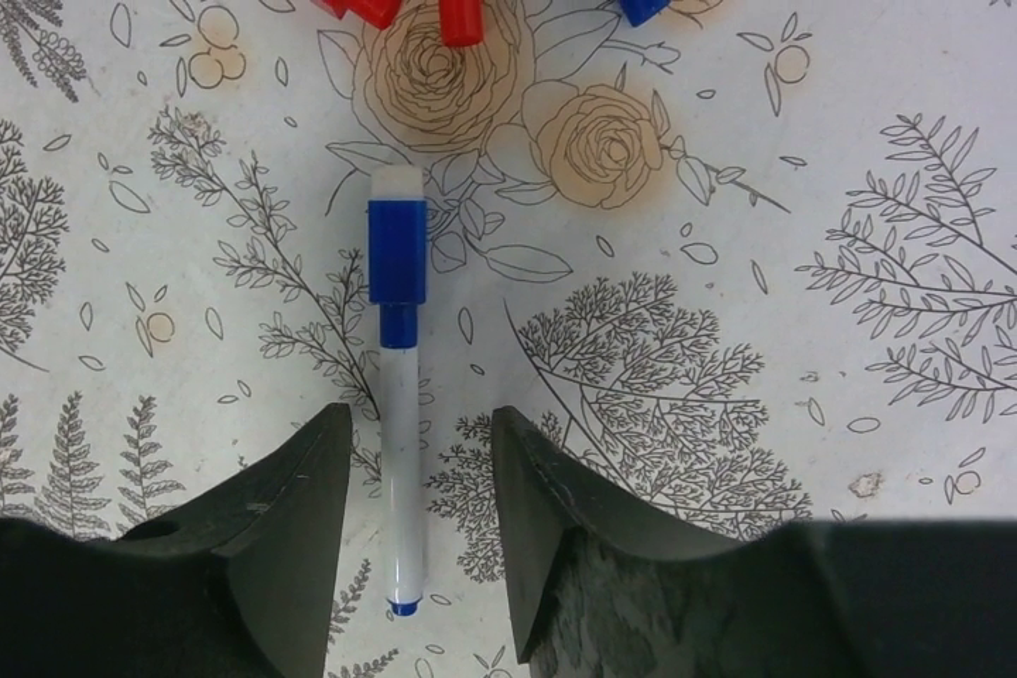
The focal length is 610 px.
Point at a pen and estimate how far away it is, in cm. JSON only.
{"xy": [399, 198], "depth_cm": 13.3}
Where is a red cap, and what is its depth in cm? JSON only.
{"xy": [456, 34], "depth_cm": 12.8}
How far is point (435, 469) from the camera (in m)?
0.157
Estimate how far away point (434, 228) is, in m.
0.144
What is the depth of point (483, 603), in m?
0.164
